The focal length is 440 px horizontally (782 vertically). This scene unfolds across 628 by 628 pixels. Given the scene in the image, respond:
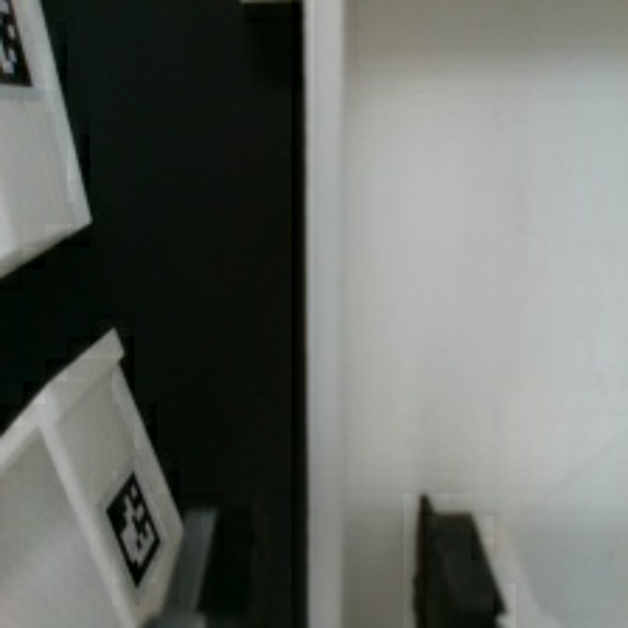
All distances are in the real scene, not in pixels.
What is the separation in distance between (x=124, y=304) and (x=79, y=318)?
0.81 inches

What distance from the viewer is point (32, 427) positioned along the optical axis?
15.0 centimetres

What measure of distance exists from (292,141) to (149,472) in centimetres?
9.9

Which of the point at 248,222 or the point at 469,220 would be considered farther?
the point at 248,222

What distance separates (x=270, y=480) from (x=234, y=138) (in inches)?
3.26

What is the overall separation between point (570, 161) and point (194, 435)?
15.5 cm

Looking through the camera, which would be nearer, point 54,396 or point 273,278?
point 54,396

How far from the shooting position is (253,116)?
0.570 ft

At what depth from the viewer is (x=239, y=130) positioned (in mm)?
175

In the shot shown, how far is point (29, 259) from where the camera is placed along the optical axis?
18.7 cm

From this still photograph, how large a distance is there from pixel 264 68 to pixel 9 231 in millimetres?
91

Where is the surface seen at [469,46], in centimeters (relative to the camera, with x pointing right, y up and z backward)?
(4.7, 4.6, -13.9)

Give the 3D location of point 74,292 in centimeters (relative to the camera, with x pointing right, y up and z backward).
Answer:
(-10.4, 0.4, -18.9)

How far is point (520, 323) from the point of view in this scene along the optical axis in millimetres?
148

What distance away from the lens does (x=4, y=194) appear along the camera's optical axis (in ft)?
0.46

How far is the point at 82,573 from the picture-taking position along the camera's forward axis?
203 mm

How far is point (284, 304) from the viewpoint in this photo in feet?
0.60

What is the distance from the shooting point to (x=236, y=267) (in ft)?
0.60

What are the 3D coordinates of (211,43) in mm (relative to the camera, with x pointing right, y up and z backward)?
(-41, 58, -171)

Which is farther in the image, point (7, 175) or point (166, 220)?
point (166, 220)

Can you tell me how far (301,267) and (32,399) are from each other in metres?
0.13
